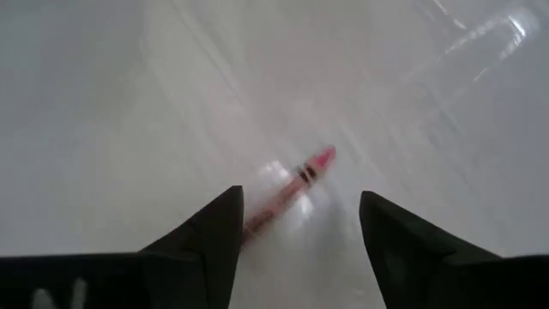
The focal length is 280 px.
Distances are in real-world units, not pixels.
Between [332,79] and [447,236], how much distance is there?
111 millimetres

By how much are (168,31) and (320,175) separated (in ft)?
0.403

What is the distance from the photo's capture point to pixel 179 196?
13.3 centimetres

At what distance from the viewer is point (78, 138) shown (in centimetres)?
14.0

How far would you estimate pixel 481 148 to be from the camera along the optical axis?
0.149m

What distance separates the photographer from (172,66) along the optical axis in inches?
6.16

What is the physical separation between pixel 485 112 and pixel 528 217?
2.34 inches

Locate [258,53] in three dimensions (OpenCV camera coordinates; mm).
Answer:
(-10, -59, 162)

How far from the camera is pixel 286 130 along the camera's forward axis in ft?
0.483

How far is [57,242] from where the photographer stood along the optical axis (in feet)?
0.404

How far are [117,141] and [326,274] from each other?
12.1 centimetres

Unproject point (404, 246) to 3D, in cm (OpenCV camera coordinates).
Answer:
(3.4, 2.5, 7.4)

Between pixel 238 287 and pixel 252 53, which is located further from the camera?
pixel 252 53

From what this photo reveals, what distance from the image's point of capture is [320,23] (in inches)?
6.67

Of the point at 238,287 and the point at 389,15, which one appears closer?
the point at 238,287

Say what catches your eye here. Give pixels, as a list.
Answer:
- dark band (307, 174)

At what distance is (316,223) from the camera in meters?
0.132
